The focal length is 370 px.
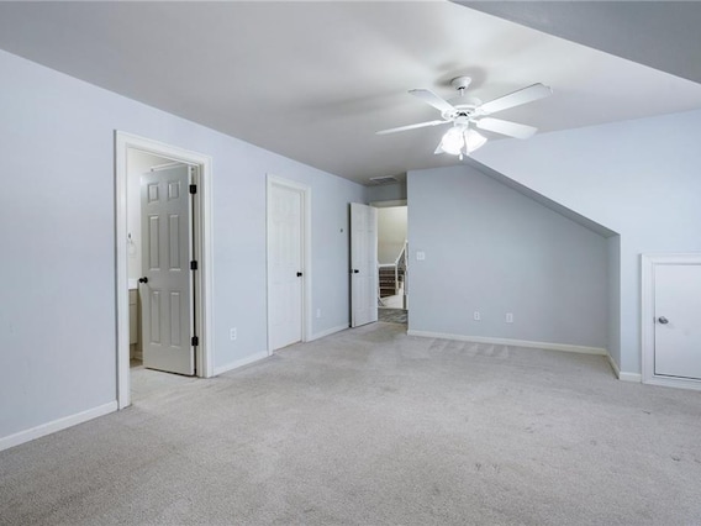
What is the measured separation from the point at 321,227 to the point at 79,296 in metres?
3.16

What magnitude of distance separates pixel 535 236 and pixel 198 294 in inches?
154

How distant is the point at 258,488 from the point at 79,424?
157 cm

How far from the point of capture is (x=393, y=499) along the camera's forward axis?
1.71 metres

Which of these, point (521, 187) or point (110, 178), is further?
point (521, 187)

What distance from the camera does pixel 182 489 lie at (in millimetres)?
1804

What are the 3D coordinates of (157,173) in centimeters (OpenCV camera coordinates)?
(-200, -93, 384)

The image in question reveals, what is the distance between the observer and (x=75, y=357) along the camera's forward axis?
99.3 inches

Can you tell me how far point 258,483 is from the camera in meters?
1.85

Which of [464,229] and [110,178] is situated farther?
[464,229]

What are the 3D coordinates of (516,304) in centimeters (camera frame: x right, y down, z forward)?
(211, 53, 461)

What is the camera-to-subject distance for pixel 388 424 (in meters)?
2.48

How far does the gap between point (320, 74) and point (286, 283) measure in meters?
2.83

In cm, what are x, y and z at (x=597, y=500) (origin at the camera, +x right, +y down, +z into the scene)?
(115, 110, 168)

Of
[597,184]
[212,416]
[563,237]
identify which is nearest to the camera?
[212,416]

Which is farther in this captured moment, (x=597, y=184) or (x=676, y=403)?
(x=597, y=184)

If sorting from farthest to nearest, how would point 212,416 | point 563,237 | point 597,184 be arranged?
point 563,237, point 597,184, point 212,416

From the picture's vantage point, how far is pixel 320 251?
17.2 ft

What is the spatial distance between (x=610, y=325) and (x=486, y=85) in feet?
10.1

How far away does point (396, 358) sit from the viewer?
4.07 metres

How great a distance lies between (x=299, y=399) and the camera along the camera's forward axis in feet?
9.64

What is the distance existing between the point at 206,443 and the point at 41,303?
4.54 feet

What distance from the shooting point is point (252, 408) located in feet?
9.13
